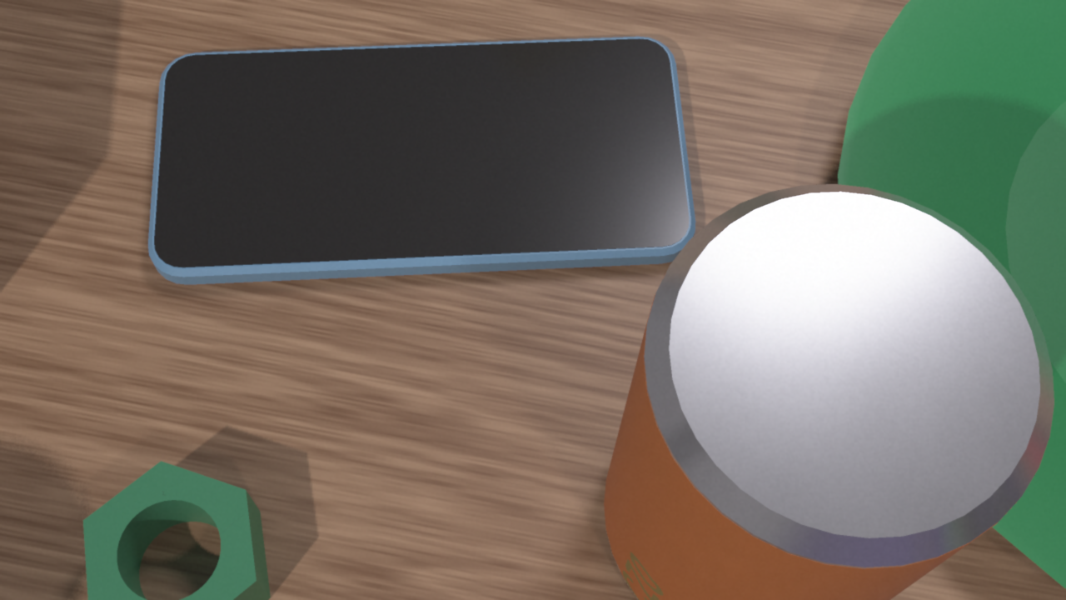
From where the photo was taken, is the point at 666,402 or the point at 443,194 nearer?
the point at 666,402

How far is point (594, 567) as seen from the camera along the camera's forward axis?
0.32 metres

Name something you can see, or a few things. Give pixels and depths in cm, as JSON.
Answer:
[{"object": "nut", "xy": [164, 509], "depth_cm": 31.2}]

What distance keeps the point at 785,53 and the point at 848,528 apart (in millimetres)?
207

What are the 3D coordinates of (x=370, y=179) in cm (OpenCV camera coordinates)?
(-4.5, -3.3, 35.7)

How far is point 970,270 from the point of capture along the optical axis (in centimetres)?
23.6

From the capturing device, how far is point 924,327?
9.09 inches

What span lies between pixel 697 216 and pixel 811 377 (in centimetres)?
14.2

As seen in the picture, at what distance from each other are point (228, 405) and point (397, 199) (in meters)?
0.07

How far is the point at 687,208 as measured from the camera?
355 mm

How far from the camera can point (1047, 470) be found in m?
0.32

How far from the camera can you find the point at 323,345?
34.5cm

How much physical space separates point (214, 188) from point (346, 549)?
10.7 centimetres

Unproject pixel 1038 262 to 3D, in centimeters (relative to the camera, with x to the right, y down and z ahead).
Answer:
(14.0, -1.0, 35.6)

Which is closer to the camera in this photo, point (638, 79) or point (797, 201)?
point (797, 201)

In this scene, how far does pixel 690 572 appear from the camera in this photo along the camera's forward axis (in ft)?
0.86

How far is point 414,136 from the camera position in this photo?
0.36m

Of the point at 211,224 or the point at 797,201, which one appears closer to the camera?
the point at 797,201
